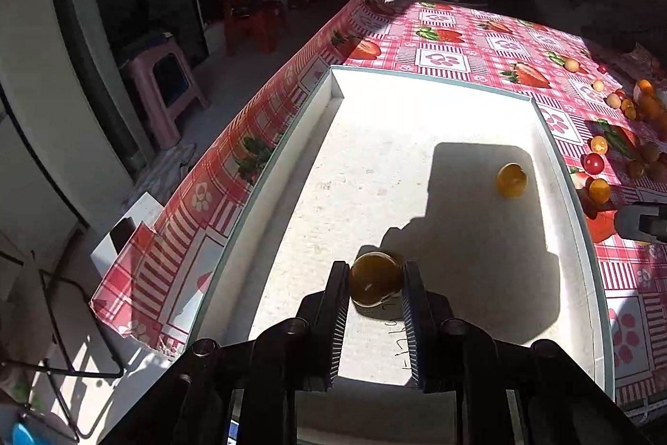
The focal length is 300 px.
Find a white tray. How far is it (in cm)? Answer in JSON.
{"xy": [573, 202], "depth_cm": 17.1}
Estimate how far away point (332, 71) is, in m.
0.272
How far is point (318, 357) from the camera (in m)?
0.069
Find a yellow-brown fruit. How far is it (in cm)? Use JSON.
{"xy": [375, 279], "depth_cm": 11.2}
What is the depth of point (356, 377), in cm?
12.7
